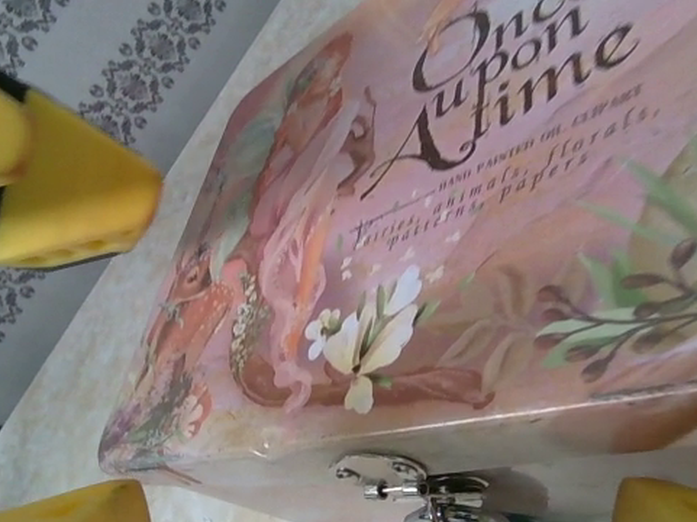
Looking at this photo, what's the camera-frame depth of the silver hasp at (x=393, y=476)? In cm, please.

11.0

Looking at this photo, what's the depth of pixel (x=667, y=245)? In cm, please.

8.0

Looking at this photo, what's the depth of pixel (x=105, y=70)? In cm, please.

68.2

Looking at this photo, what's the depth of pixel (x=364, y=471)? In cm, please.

11.2

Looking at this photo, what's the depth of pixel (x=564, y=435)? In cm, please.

8.4

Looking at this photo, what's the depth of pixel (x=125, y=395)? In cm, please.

19.5

